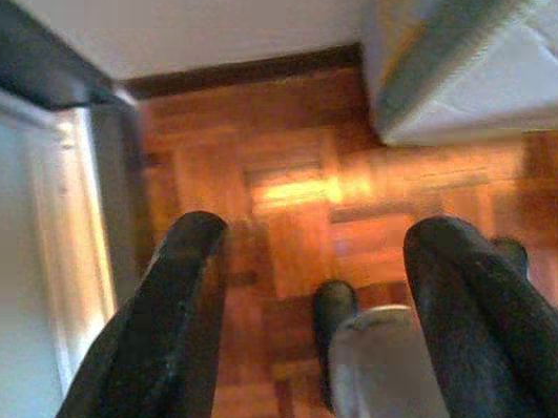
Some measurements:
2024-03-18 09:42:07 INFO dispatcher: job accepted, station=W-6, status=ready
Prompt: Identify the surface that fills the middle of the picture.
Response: A wooden parquet floor

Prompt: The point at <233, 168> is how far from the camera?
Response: 66.4 cm.

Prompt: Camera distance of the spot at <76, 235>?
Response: 59.0 cm.

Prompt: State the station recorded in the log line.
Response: The station recorded is W-6.

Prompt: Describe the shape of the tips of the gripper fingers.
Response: Rounded

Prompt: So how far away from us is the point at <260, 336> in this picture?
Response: 66.1 cm.

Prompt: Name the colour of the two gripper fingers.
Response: Black

